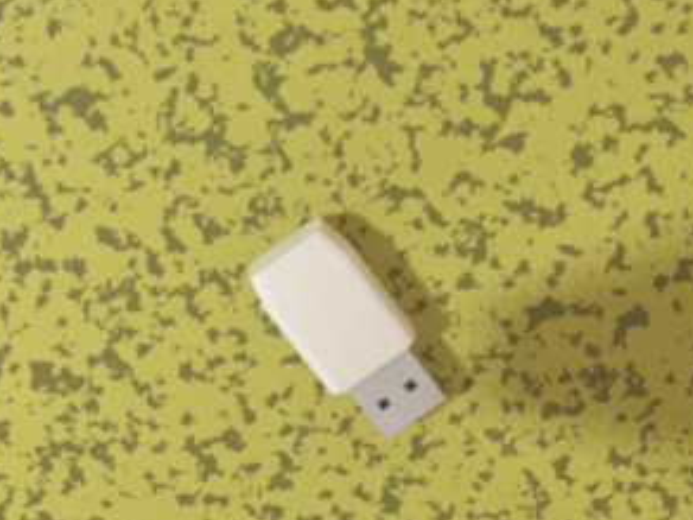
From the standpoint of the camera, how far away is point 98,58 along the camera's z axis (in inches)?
7.32

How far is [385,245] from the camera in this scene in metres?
0.201

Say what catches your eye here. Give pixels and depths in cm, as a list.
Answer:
- plug (345, 326): 19.6 cm

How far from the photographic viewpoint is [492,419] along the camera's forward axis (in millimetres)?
213

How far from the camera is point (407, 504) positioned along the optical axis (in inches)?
8.53
